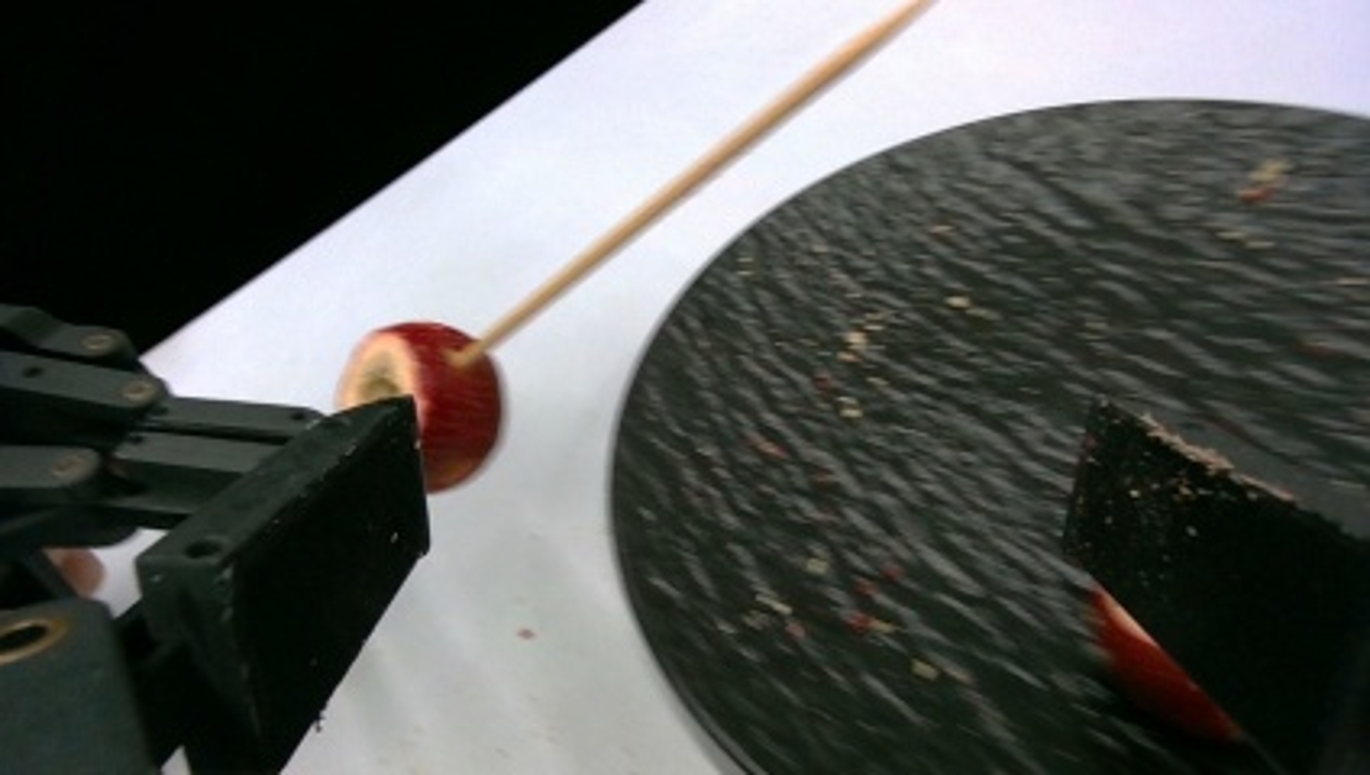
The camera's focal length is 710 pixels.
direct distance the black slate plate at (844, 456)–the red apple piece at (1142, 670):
7.7 centimetres
